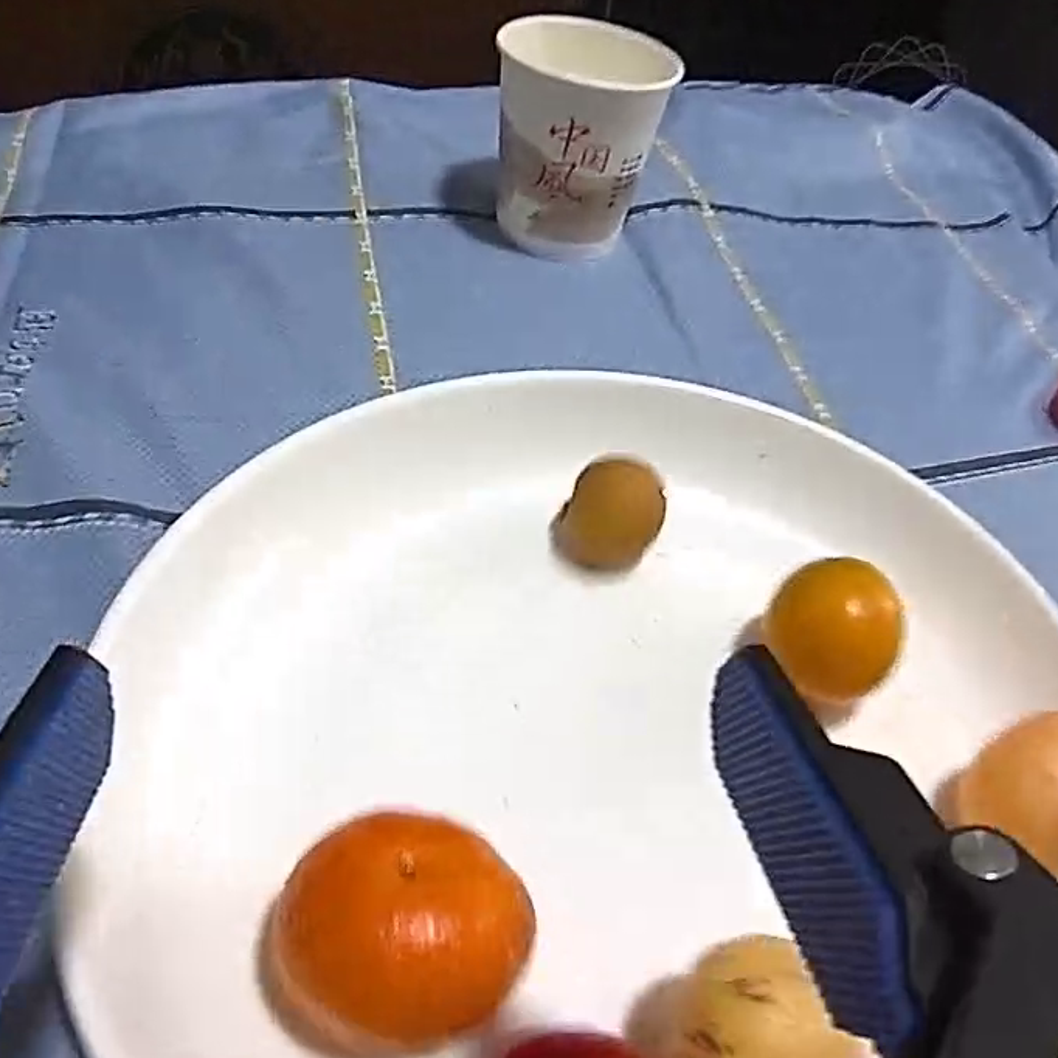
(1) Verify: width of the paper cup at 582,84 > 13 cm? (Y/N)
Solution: N
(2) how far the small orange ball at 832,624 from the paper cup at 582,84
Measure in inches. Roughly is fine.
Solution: I get 8 in.
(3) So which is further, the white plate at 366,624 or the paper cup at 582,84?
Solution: The paper cup.
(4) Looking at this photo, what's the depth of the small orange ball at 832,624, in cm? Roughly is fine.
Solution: It's roughly 21 cm from the lens.
